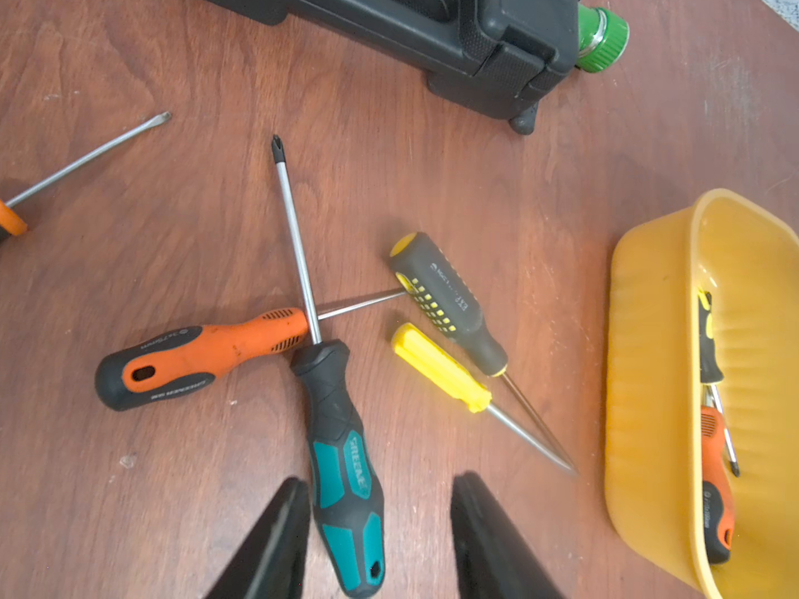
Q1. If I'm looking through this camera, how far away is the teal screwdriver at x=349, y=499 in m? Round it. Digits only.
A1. 0.16

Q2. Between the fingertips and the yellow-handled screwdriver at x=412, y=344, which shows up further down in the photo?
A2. the fingertips

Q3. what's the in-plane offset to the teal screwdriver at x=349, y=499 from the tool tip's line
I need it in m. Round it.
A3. 0.01 left, 0.07 down

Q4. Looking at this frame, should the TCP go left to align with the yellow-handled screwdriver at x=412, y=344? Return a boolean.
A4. false

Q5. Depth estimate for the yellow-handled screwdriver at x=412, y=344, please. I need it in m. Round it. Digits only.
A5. 0.20

